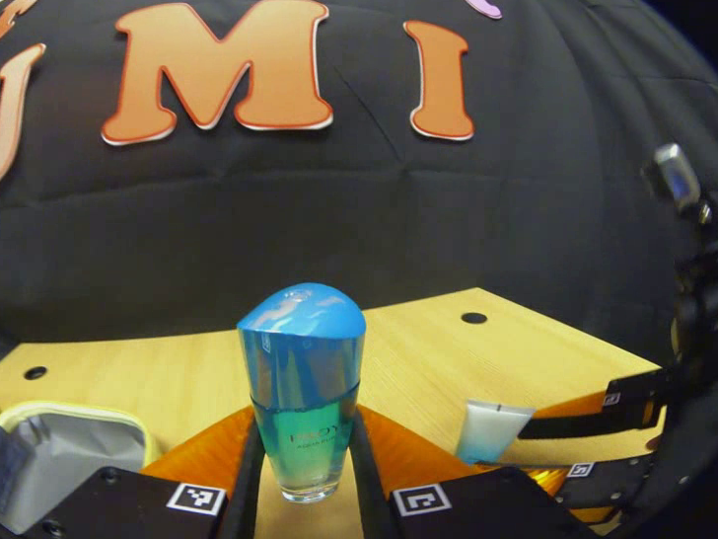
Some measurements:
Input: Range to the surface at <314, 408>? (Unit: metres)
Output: 0.101 m
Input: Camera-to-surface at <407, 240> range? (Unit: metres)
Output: 0.613 m
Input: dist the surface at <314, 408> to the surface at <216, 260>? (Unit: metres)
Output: 0.449 m
